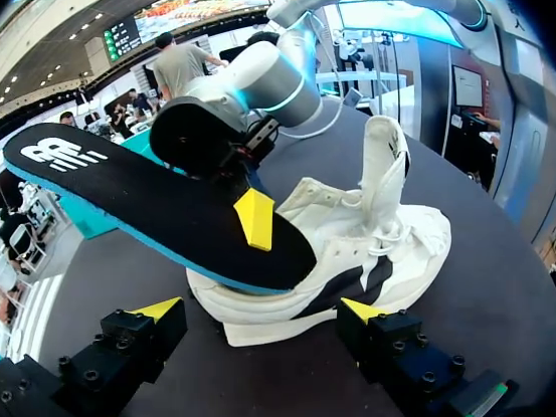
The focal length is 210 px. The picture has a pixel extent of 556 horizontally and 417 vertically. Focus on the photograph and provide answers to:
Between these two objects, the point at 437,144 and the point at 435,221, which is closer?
the point at 435,221

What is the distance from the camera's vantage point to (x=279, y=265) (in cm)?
13.9

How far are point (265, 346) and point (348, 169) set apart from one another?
0.350 m

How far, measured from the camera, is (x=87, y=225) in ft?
1.220

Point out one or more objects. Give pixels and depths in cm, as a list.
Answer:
- shoe (365, 247): 14.3 cm

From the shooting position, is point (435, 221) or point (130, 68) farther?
point (130, 68)

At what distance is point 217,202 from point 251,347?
14.9 cm

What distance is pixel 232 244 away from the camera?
12.5 cm

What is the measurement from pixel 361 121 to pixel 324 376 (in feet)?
2.298

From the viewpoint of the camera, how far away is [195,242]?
0.351 feet

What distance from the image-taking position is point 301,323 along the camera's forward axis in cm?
17.6

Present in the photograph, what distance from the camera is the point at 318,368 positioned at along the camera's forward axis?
0.506 feet

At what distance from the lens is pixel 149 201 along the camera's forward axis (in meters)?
0.105

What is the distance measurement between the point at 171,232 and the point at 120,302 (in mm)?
268

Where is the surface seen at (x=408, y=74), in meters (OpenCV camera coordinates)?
(1.691, -1.718, 1.926)

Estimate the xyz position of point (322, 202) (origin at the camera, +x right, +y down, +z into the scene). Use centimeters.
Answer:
(3.8, -0.5, 17.9)

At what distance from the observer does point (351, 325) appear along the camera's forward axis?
82 millimetres

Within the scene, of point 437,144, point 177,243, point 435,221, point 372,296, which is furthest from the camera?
point 437,144
